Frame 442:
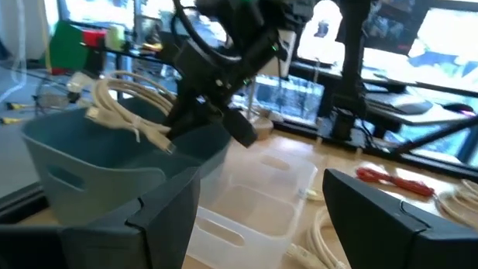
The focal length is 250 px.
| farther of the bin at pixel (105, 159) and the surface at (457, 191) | the surface at (457, 191) |
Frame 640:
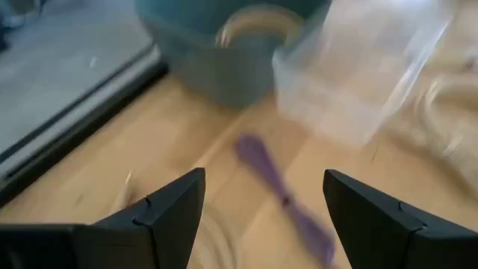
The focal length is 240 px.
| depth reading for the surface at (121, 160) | 29 cm |
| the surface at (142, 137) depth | 31 cm |
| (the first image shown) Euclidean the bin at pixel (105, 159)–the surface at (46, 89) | 241 cm |
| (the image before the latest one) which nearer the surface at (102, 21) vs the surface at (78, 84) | the surface at (78, 84) |
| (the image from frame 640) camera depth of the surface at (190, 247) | 9 cm |
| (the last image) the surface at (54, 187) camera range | 28 cm |
